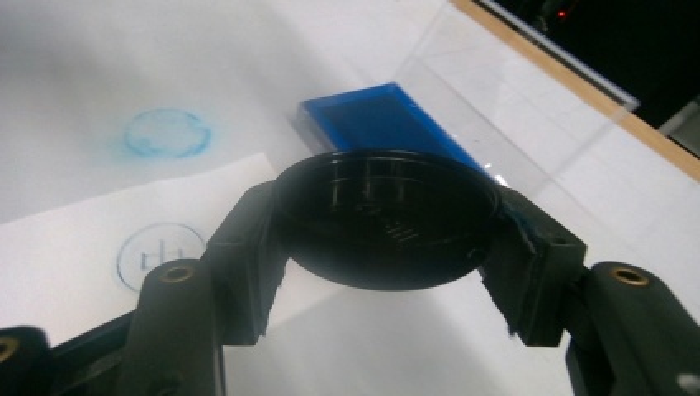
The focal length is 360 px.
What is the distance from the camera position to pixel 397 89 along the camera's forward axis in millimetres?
280

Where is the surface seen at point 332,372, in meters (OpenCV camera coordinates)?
(-0.007, 0.077, 0.158)

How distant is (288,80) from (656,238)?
0.303 m

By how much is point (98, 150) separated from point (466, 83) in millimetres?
305

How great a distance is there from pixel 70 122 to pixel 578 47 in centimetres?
185.0

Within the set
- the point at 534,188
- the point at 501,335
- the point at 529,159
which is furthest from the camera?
the point at 529,159

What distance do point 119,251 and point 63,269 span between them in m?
0.022

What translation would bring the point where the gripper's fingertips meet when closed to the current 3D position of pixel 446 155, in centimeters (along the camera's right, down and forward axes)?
(5.7, -3.5, 13.1)

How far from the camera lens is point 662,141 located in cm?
39.9

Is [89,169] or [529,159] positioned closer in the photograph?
[89,169]

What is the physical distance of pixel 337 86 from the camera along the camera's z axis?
29.3cm

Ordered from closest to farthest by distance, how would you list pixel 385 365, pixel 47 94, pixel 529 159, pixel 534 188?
1. pixel 385 365
2. pixel 47 94
3. pixel 534 188
4. pixel 529 159

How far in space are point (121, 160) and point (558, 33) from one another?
1886mm

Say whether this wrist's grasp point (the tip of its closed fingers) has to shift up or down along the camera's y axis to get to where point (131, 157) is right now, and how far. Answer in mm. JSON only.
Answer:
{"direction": "up", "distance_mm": 30}

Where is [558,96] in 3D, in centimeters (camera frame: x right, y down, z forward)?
(21.8, -10.5, 37.1)

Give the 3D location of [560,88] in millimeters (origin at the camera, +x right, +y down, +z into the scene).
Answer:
(227, -118, 383)

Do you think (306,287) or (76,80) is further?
(76,80)

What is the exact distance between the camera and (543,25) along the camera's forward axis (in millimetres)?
1605

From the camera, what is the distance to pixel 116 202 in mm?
186

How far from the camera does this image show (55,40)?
0.828ft

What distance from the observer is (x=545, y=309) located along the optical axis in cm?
7.0

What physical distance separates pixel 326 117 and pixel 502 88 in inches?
8.27

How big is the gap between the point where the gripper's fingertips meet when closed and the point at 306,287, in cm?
8.4

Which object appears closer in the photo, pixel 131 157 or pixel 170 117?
pixel 131 157

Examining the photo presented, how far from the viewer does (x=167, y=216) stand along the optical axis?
0.613 ft

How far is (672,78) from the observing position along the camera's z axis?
127.8 centimetres

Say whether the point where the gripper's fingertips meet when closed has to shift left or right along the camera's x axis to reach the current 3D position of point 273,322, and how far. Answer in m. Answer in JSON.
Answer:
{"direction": "left", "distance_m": 0.044}
